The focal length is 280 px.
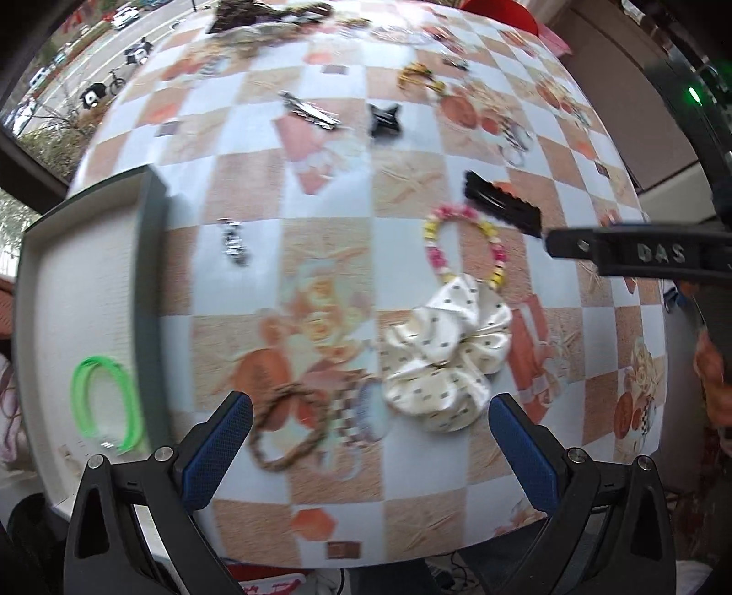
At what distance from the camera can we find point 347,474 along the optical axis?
0.166 metres

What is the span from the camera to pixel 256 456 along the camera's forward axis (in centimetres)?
16.0

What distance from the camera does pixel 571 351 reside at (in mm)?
200

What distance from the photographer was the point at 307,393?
0.560ft

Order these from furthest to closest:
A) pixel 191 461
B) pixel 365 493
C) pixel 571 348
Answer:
1. pixel 571 348
2. pixel 365 493
3. pixel 191 461

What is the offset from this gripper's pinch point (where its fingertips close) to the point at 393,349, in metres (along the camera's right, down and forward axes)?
(0.015, -0.013, 0.038)

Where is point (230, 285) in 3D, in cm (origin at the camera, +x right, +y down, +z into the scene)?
(-9.3, -1.8, 17.3)

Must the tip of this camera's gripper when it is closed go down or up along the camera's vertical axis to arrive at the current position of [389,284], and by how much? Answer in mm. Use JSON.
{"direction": "up", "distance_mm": 53}

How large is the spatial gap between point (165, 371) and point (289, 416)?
0.096 metres

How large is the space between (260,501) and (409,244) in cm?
21.2

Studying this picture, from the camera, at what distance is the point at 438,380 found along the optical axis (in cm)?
14.0

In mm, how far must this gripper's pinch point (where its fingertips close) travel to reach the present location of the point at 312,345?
59

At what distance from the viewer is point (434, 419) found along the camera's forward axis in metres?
0.156

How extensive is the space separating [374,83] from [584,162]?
27.1 cm

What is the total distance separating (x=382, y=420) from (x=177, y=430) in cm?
14.7

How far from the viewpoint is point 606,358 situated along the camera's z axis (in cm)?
20.5

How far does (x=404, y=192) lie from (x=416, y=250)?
4.8 centimetres

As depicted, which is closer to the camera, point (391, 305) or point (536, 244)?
point (391, 305)

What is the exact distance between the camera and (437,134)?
0.695 ft

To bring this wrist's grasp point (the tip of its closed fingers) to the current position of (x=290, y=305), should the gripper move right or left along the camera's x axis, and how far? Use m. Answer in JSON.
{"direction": "left", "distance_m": 0.050}

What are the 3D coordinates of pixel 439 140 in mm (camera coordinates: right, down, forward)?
(63, -152, 211)

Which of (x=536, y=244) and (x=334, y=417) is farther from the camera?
(x=536, y=244)

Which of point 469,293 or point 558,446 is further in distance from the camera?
point 469,293

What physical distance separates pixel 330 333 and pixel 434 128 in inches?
7.94

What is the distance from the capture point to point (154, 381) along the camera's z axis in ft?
0.463

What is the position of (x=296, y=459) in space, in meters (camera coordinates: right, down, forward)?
(-0.047, 0.096, 0.163)

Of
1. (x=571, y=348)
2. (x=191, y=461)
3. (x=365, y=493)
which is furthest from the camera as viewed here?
(x=571, y=348)
